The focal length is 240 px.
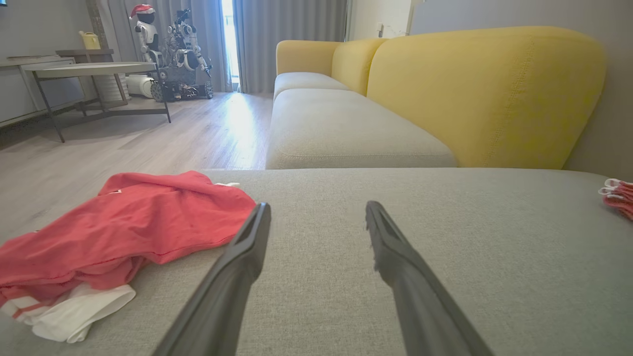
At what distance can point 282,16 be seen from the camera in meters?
3.185

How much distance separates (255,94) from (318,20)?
4.357 ft

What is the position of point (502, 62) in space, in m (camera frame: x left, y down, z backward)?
(-0.491, -0.330, -0.611)

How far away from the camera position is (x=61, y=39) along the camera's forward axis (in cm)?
212.7

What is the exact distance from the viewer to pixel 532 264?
0.263 m

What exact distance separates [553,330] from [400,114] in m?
1.077

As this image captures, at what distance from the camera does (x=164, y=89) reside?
277.7 centimetres

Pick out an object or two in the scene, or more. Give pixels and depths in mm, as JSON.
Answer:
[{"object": "side table", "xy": [94, 73], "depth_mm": 1557}, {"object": "grey sofa seat", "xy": [341, 128], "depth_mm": 757}]

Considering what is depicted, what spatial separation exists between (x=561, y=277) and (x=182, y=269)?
1.336ft

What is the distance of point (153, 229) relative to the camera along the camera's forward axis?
9.80 inches

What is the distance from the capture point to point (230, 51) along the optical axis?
3343 mm

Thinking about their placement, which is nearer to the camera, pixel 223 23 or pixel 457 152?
pixel 457 152

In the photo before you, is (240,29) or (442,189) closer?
(442,189)

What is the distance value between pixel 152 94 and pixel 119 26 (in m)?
1.056

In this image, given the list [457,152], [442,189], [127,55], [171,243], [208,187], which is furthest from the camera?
[127,55]

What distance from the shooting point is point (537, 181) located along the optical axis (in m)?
0.454

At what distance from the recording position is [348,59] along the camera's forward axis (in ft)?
6.574

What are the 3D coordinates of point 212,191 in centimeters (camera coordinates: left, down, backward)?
(12.8, 0.4, -30.0)
